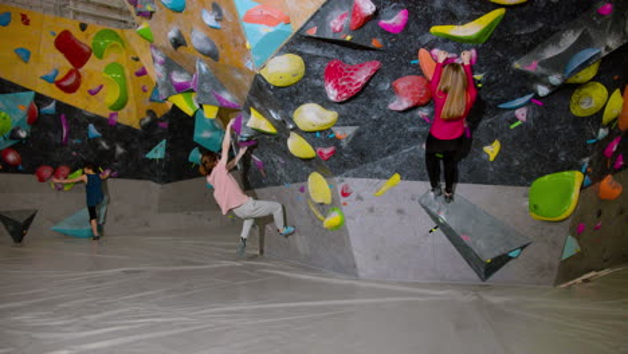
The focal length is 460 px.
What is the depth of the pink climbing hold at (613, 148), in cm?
315.0
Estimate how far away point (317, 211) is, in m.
3.801
